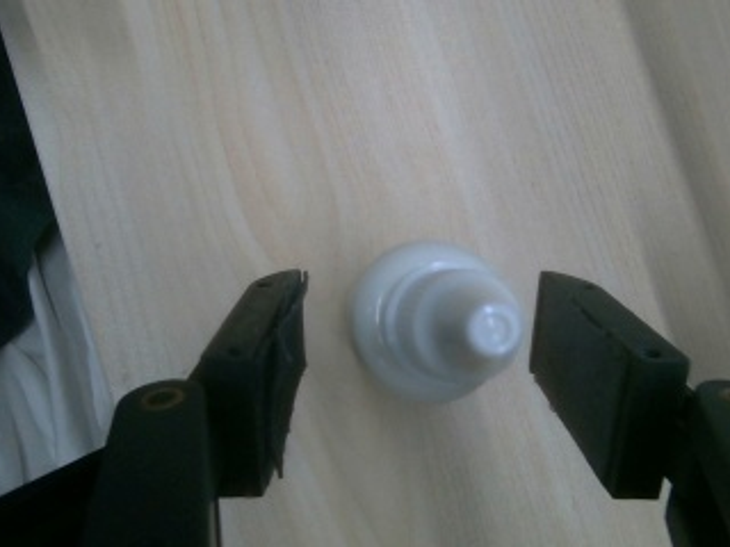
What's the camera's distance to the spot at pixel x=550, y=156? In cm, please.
It's 14.5 cm away.

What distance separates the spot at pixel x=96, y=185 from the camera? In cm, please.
Around 13.8 cm.

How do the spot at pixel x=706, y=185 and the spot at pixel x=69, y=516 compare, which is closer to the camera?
That would be the spot at pixel x=69, y=516.

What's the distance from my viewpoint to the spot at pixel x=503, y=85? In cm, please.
The camera is 14.5 cm from the spot at pixel x=503, y=85.

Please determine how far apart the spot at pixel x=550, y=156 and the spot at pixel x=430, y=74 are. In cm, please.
I'd say 4.3 cm.

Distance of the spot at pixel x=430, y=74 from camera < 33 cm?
yep

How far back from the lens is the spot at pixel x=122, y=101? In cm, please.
The camera is 13.9 cm from the spot at pixel x=122, y=101.

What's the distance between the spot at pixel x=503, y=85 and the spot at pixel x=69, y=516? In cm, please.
Roughly 14.2 cm.

